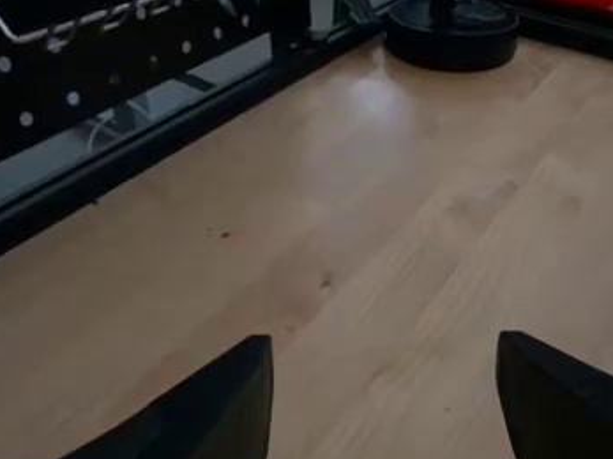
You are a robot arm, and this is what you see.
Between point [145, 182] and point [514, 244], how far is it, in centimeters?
24.0 centimeters

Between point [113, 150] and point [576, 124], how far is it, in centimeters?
34.9 centimeters

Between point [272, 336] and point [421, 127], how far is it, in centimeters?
23.2 centimeters

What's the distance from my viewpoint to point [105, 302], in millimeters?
303 millimeters

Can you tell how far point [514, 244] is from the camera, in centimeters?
34.0 centimeters

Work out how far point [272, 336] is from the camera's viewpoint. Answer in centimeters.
28.6 centimeters

